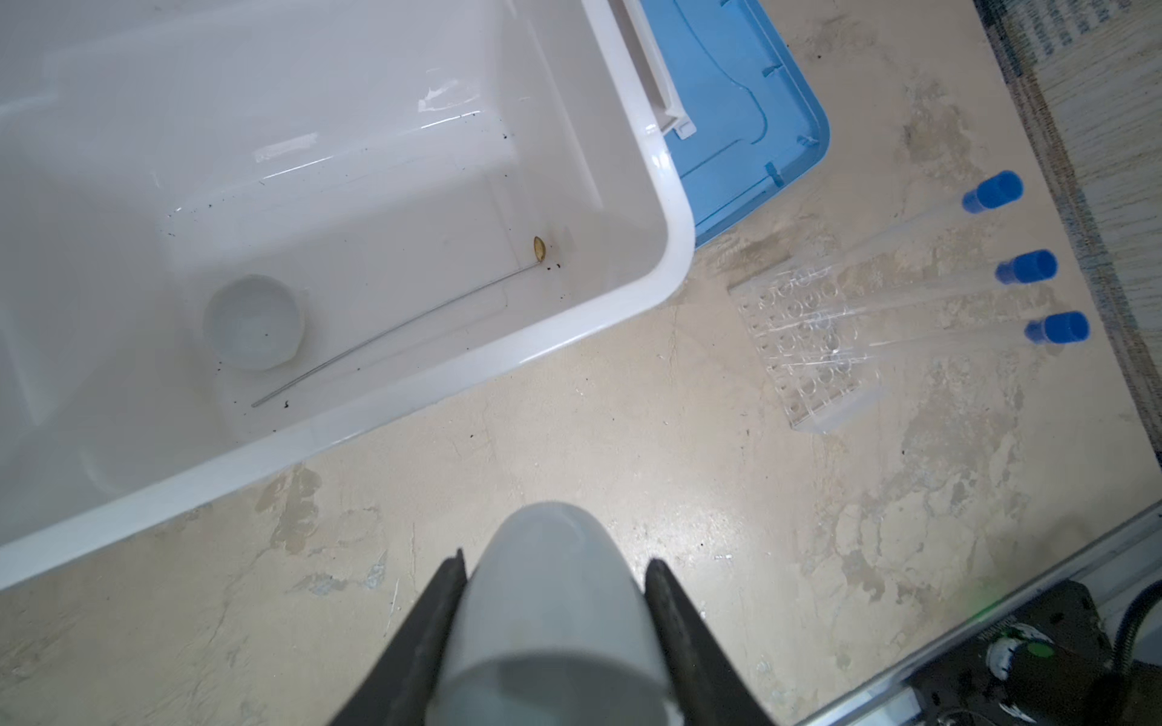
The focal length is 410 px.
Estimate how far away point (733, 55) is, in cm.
38.4
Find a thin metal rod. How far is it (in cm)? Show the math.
Pixel: (502, 278)
Edge pixels: (256, 400), (521, 267)
Size in the image = sqrt((521 - 256)^2 + (400 - 267)^2) = 297 px
Real size: about 22.4 cm
Depth = focal length * real size / size in the image = 410 * 22.4 / 297 = 30.9 cm
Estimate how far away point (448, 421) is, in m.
0.33
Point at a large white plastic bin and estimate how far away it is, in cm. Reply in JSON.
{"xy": [353, 149], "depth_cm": 33.0}
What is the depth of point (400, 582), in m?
0.31
